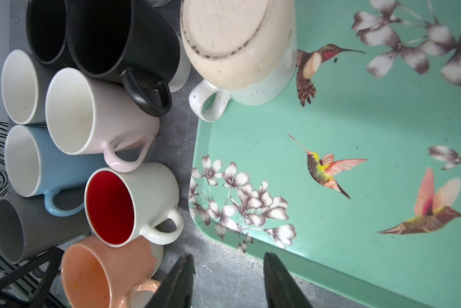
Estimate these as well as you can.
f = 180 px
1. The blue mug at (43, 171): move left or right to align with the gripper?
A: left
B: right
B
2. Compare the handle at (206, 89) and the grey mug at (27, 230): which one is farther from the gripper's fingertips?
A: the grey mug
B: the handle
A
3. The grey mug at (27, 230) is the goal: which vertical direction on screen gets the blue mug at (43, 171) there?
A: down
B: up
A
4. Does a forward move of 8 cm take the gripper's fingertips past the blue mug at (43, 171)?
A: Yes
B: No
B
